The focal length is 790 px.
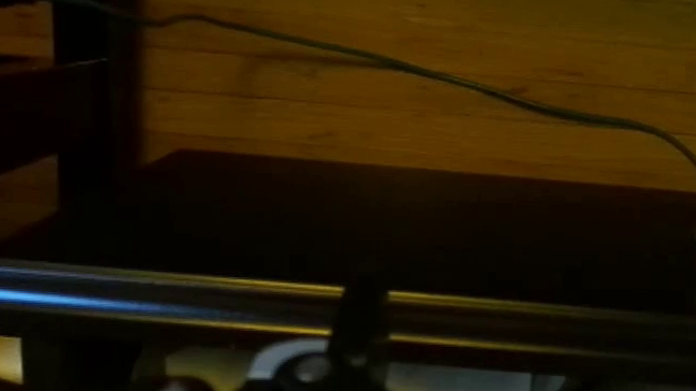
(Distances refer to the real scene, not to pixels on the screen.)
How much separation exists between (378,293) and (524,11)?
107.6 cm

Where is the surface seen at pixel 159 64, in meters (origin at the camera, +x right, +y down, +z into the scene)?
(-0.276, -0.194, 1.230)

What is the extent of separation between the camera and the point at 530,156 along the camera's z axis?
1189 mm

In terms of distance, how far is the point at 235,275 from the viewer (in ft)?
0.77

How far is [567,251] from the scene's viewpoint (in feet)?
0.88

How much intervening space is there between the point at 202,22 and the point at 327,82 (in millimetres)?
201

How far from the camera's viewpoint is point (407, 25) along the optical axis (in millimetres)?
1175

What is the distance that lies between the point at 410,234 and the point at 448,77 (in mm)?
923

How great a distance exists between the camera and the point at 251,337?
8.75 inches

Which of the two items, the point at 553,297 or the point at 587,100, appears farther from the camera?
the point at 587,100

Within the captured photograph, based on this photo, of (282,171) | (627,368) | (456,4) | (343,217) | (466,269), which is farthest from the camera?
(456,4)

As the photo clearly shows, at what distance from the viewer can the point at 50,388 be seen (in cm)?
24.6

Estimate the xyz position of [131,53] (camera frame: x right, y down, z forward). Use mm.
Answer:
(-314, -210, 1223)

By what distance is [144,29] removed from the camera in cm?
122.0

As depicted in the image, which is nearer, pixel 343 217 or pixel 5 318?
pixel 5 318

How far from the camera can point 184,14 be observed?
3.980 feet

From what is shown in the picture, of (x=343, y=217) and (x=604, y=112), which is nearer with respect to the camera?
(x=343, y=217)

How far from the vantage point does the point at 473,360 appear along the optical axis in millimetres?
217

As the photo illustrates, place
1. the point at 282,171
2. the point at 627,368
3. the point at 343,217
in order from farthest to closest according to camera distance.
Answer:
the point at 282,171
the point at 343,217
the point at 627,368

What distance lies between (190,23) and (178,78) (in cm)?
8.5

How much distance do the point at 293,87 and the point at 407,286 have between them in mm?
1005

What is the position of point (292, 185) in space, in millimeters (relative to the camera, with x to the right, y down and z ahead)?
(-23, -4, 337)

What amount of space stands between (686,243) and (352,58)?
94.3cm
